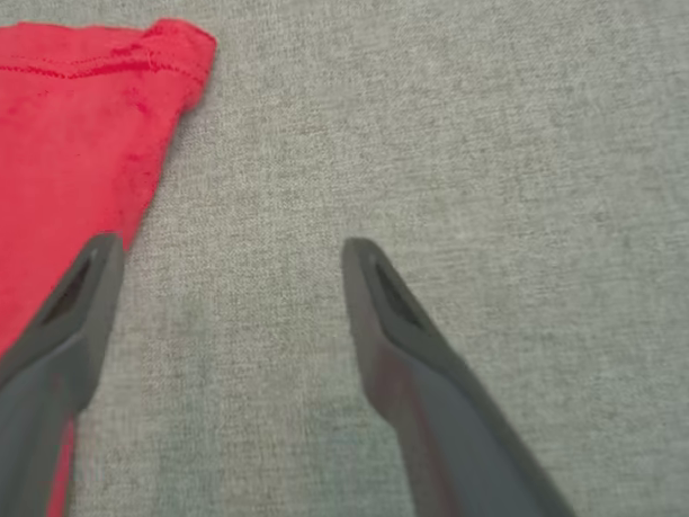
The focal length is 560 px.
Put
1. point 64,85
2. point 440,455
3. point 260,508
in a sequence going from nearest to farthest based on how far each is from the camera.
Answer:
point 440,455 → point 260,508 → point 64,85

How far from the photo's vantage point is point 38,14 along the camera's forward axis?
17.9cm

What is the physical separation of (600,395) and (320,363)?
66 millimetres

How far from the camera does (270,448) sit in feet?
0.479

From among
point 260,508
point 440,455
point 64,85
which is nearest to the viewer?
point 440,455

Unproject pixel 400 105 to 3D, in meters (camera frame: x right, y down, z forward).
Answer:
(0.016, -0.045, 0.167)

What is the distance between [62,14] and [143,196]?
0.282 ft

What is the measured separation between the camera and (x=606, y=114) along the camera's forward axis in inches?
6.58

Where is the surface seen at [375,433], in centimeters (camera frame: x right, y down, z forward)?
(0.7, 4.3, 14.7)

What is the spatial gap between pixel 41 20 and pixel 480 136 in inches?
6.19

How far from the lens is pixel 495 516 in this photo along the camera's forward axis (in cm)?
6.8

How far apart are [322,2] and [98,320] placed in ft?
0.446

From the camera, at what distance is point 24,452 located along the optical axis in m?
0.063

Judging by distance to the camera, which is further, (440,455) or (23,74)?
(23,74)

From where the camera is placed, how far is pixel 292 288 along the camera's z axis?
15.4 cm

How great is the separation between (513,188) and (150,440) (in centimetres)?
11.9

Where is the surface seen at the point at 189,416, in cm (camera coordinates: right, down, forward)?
(-4.1, 4.3, 14.7)

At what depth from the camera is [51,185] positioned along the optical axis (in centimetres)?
15.7

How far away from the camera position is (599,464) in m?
0.148

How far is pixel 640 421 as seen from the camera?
15.0 cm

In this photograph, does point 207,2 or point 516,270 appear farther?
point 207,2

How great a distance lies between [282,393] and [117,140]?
0.090 metres

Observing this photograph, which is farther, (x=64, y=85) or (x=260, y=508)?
(x=64, y=85)
